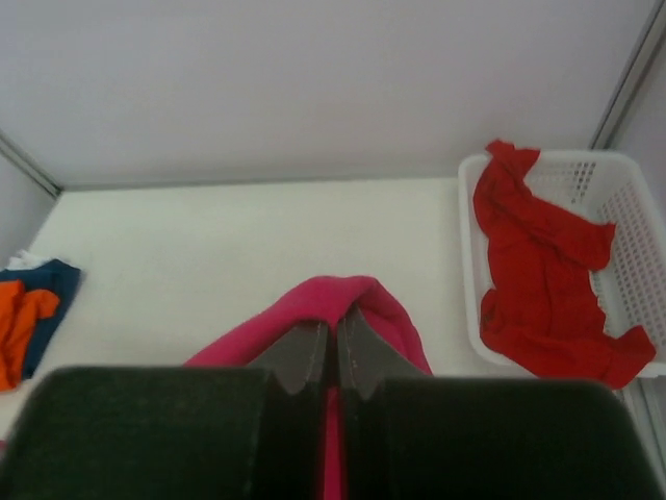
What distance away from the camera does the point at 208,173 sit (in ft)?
2.980

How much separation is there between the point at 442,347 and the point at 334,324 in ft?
1.752

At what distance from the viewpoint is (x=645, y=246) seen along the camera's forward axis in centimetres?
57.9

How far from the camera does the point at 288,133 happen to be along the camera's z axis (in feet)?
2.578

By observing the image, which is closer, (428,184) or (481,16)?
(481,16)

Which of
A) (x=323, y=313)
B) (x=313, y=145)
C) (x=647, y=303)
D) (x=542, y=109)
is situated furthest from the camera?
(x=313, y=145)

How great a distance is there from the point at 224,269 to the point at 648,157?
0.721 m

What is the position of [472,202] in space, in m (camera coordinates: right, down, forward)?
(0.237, -0.090, 0.693)

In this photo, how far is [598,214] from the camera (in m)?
0.689

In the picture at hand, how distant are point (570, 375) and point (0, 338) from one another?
2.846 feet

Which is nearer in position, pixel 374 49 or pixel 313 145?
pixel 374 49

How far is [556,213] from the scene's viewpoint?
0.683 meters

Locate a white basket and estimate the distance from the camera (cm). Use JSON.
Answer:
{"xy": [624, 208], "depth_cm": 63.3}

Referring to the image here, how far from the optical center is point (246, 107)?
745mm

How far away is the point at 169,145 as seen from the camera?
85.2cm

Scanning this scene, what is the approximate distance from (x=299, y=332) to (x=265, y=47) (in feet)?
2.139

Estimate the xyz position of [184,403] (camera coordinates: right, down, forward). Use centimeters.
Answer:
(-1.2, 1.2, 3.2)

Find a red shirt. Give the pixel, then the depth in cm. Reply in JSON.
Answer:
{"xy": [541, 282], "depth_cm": 62.1}

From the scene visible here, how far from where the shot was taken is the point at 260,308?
2.302 feet
